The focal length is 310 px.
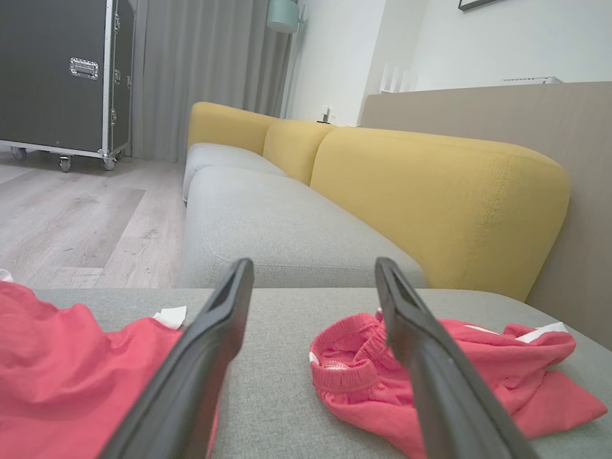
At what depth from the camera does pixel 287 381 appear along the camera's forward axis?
10.35 inches

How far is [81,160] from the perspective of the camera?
8.128 ft

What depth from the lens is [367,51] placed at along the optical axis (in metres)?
1.864

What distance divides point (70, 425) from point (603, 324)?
1033 mm

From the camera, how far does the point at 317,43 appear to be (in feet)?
8.659

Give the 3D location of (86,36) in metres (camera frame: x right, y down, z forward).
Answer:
(-1.348, -1.188, 1.933)

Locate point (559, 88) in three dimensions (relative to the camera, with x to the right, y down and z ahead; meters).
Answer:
(0.733, -0.408, 0.878)

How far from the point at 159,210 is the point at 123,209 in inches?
7.07

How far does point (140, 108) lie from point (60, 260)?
2491 mm

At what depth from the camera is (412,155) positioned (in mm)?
977

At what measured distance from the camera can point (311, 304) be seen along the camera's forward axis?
0.412 meters

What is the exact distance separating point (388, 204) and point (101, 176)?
6.815 ft

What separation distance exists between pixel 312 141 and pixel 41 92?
1.738 meters

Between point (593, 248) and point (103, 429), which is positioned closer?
point (103, 429)

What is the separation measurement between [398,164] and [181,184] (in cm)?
190.9

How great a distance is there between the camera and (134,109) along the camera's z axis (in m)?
3.061

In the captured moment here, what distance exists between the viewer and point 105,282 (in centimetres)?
101.0

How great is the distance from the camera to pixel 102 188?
1947mm

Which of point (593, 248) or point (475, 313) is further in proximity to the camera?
point (593, 248)

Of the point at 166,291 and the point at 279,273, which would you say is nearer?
the point at 166,291

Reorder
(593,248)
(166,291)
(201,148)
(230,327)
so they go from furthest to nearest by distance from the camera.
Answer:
1. (201,148)
2. (593,248)
3. (166,291)
4. (230,327)

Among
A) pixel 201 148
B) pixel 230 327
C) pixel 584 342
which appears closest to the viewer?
pixel 230 327

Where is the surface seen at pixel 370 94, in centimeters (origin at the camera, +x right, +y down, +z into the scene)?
(38.7, -80.3, 187.6)
